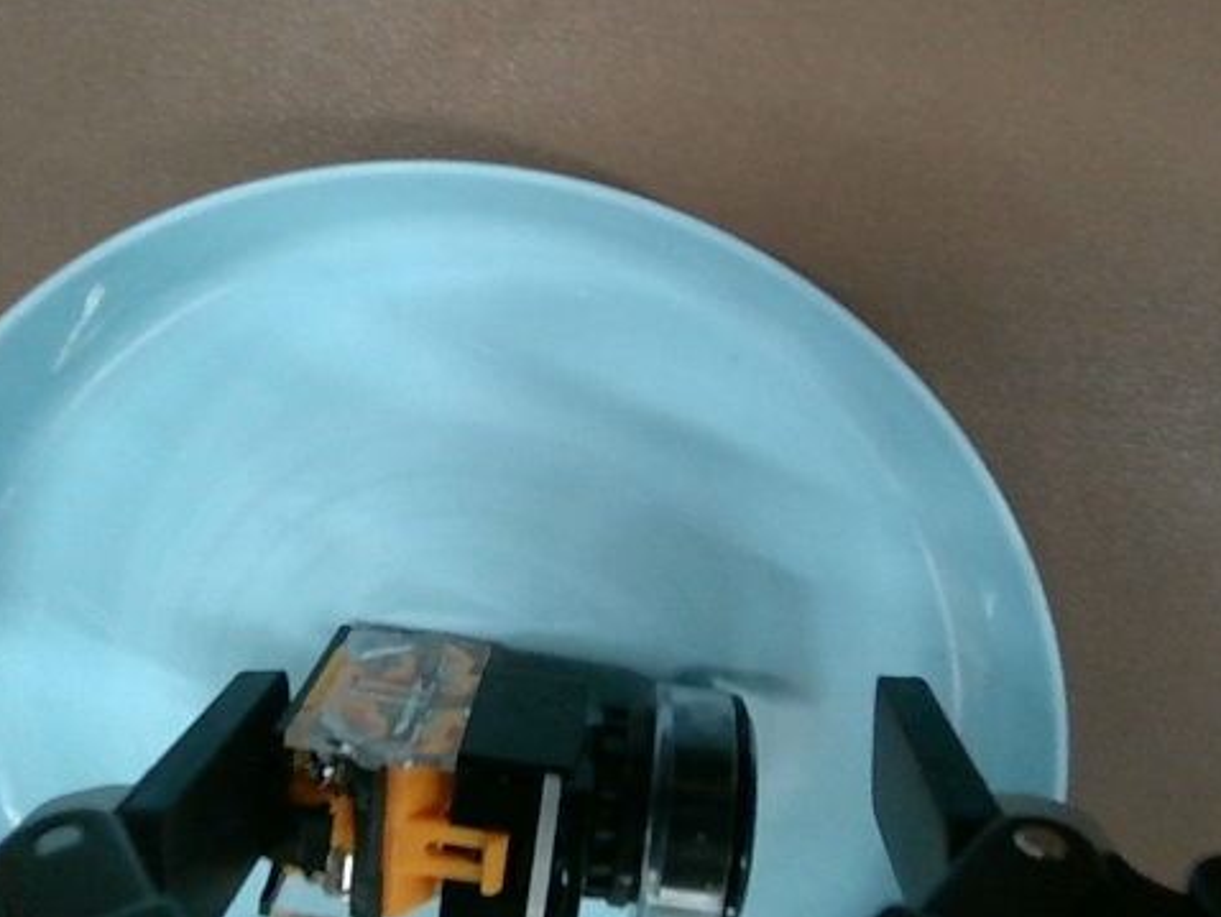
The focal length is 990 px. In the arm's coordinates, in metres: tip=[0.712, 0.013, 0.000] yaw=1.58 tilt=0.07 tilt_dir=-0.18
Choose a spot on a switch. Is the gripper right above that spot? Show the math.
Switch: at (509, 782)
Going straight down, the gripper lands at: (582, 730)
Error right in the image ≈ -0.008 m
Error up in the image ≈ 0.010 m (measured in the arm's xy plane; from this camera angle, the point appears below the landing spot)
Image right, in the arm's axes = (cos(yaw), sin(yaw)) = (cos(1.58), sin(1.58)) = (-0.009, 1.000)
Image up, in the arm's axes = (-sin(yaw), cos(yaw)) = (-1.000, -0.009)
Move = error right · image right + error up · image up = -0.008 · (-0.009, 1.000) + 0.010 · (-1.000, -0.009) = (-0.010, -0.008) m
Target = tip + move = (0.712, 0.013) + (-0.010, -0.008) = (0.702, 0.005) m
Distance to move = √((-0.010)² + (-0.008)²) = 0.013 m
Lined up (within 0.02 m)? 0.013 < 0.02, so yes
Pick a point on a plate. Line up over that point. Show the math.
Plate: at (461, 371)
Going straight down, the gripper lands at: (582, 730)
Error right in the image ≈ -0.017 m
Error up in the image ≈ 0.061 m
Image right, in the arm's axes = (cos(yaw), sin(yaw)) = (cos(1.58), sin(1.58)) = (-0.009, 1.000)
Image up, in the arm's axes = (-sin(yaw), cos(yaw)) = (-1.000, -0.009)
Move = error right · image right + error up · image up = -0.017 · (-0.009, 1.000) + 0.061 · (-1.000, -0.009) = (-0.061, -0.018) m
Target = tip + move = (0.712, 0.013) + (-0.061, -0.018) = (0.651, -0.005) m
Distance to move = √((-0.061)² + (-0.018)²) = 0.064 m
Lined up before moving (within 0.02 m)? 0.064 ≥ 0.02, so no
